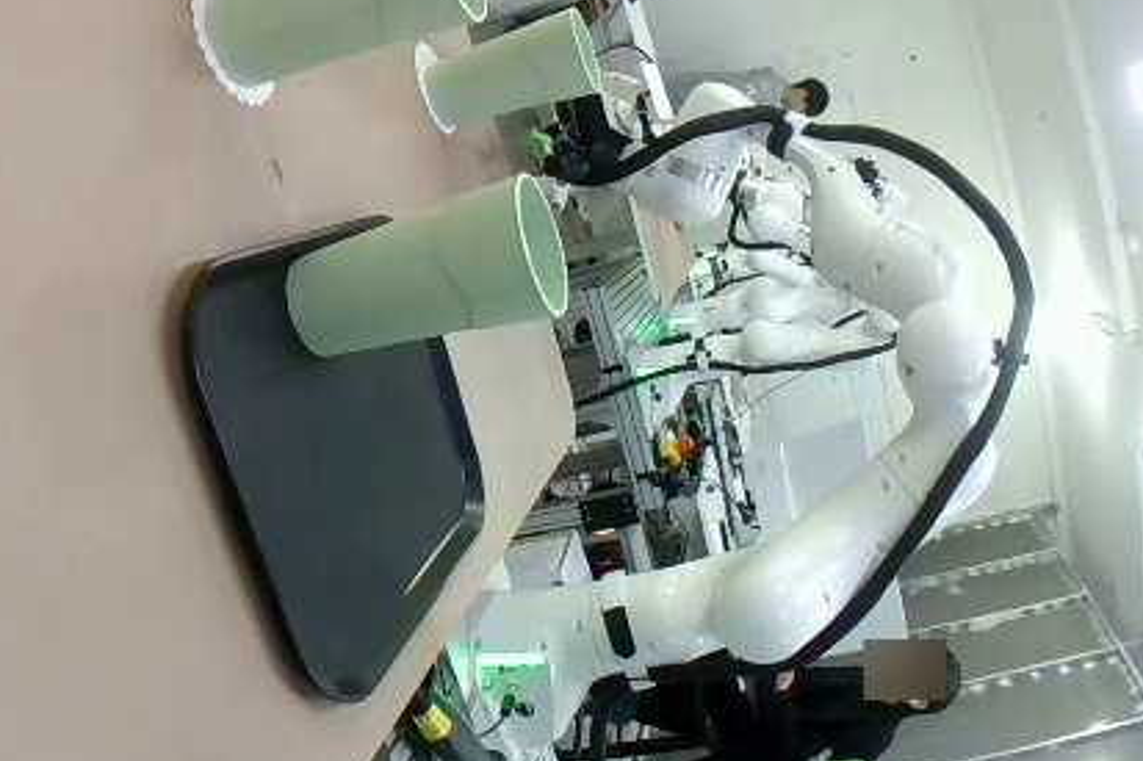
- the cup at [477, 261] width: 0.071 m.
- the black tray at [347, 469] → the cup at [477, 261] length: 0.168 m.
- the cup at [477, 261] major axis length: 0.173 m.
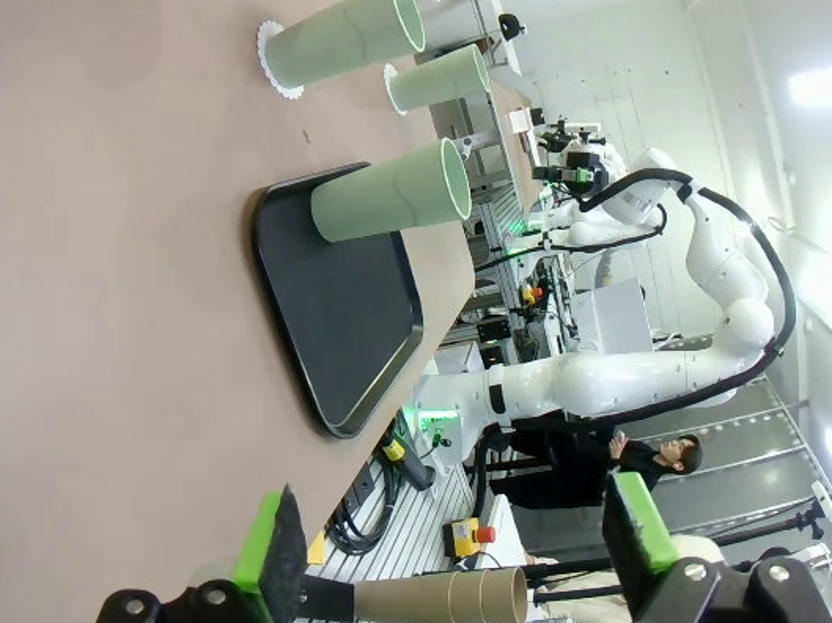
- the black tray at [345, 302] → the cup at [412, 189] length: 0.160 m.
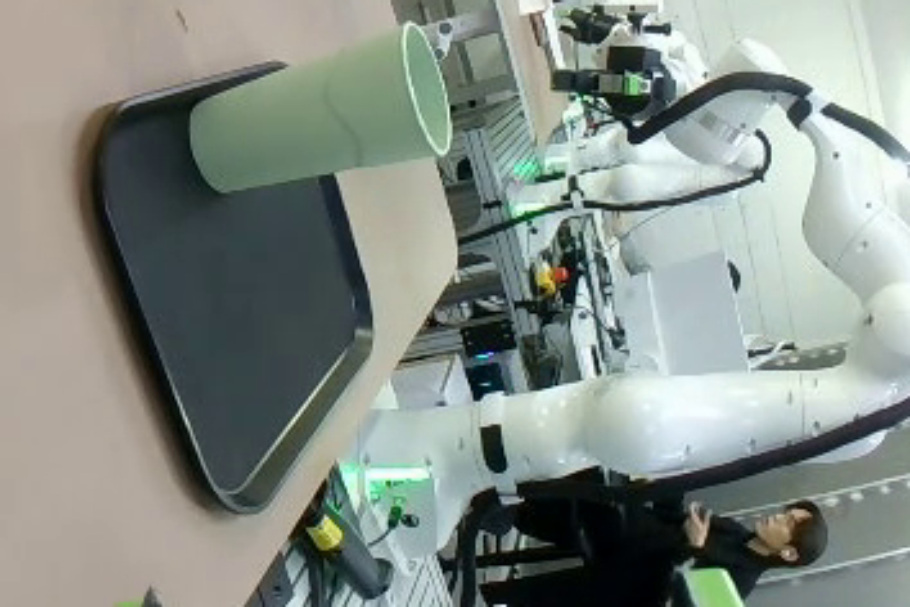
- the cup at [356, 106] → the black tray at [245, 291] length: 0.160 m.
